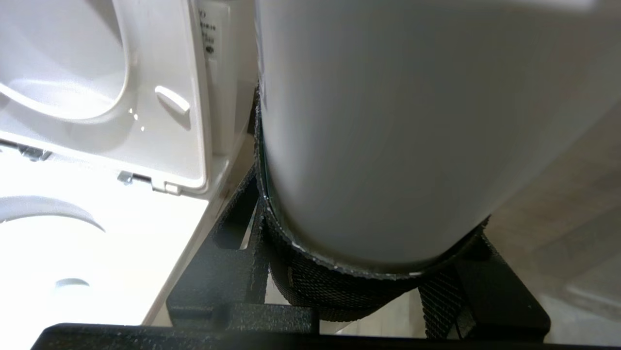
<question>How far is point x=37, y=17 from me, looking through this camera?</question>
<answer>36.6 cm.</answer>
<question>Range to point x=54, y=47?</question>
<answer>38.7 cm.</answer>
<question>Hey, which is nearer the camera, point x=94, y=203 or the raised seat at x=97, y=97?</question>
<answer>The raised seat at x=97, y=97.</answer>
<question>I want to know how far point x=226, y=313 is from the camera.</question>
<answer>6.4 cm.</answer>
